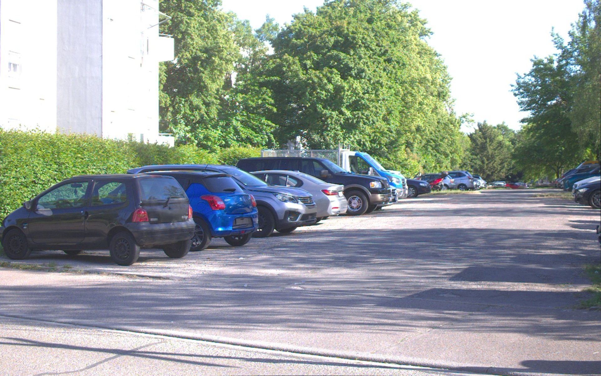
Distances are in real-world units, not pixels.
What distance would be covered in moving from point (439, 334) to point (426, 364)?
1.49m

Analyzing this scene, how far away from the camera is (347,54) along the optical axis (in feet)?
250

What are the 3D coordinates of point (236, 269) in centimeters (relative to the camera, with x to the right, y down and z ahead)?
(-94, 128, 1619)

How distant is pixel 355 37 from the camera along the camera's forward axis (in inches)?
3069

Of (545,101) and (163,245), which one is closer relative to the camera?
(163,245)

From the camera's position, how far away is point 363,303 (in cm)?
1250

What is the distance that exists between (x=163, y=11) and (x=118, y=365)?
184 feet

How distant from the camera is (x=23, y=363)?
9.16 meters

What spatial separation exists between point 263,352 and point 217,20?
65.9 metres

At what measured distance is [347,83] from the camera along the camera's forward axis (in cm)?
7582

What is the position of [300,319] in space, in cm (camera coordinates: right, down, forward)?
(2, 145, 1158)

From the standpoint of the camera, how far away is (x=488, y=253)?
1805 cm

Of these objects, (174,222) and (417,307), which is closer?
(417,307)

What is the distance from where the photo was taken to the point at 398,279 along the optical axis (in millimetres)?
14637

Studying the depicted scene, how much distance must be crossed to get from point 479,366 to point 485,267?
6.94m

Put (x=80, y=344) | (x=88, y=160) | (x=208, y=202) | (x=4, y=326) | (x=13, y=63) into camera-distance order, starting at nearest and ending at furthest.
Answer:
1. (x=80, y=344)
2. (x=4, y=326)
3. (x=208, y=202)
4. (x=88, y=160)
5. (x=13, y=63)

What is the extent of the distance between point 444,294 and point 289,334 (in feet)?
9.65

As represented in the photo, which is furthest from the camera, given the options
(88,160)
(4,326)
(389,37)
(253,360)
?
(389,37)

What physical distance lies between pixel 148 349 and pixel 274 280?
16.4 feet

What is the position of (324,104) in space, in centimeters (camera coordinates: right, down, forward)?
(183, -557, 7593)

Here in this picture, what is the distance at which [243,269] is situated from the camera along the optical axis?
16.2 metres

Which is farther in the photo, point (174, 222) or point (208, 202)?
point (208, 202)

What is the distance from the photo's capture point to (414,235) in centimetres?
2229
